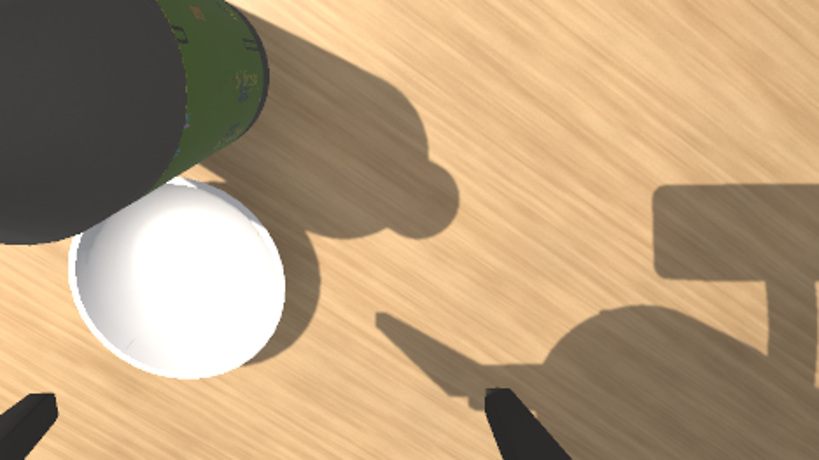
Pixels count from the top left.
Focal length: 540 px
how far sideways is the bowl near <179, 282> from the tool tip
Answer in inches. 2.5 inches to the left
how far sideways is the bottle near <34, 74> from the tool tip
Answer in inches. 1.3 inches to the left
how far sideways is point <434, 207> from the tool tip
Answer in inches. 2.2 inches to the right
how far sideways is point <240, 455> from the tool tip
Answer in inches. 1.6 inches to the left
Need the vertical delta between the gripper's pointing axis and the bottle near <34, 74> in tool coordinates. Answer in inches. 2.6 inches up
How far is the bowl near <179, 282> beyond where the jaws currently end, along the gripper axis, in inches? ~5.6 inches
